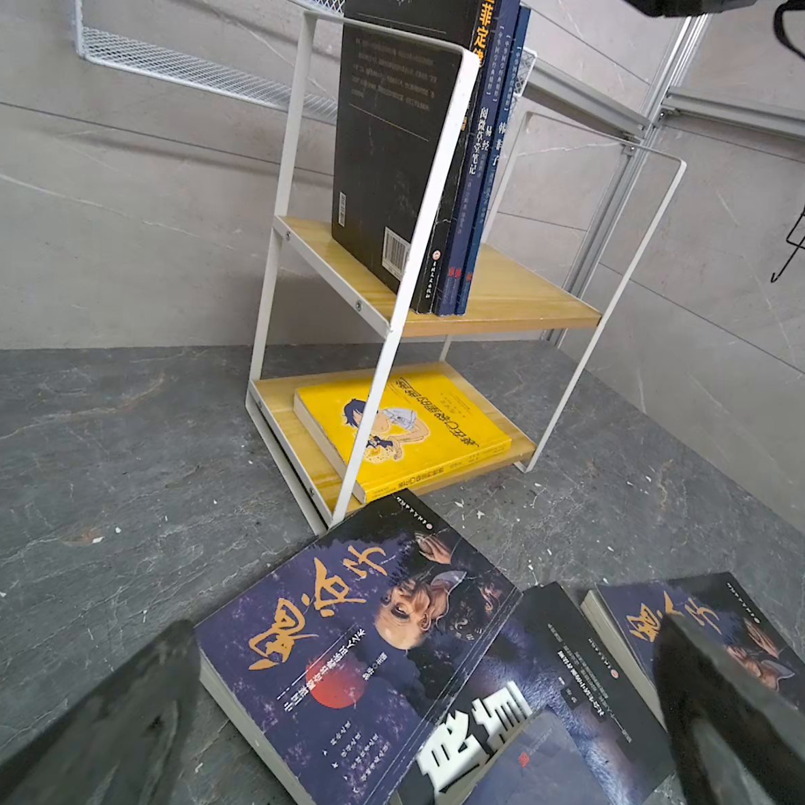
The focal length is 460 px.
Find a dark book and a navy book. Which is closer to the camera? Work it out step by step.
Dark book: at (344, 649), depth ≈ 31.1 cm
Navy book: at (549, 669), depth ≈ 35.9 cm
Depths: 31.1 < 35.9
Closer: dark book
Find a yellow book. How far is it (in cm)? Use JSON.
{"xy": [431, 435], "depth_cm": 49.6}
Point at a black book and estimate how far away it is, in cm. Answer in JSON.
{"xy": [399, 78], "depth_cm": 29.4}
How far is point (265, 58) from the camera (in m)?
0.49
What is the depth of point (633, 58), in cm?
75.3
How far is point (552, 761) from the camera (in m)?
0.29
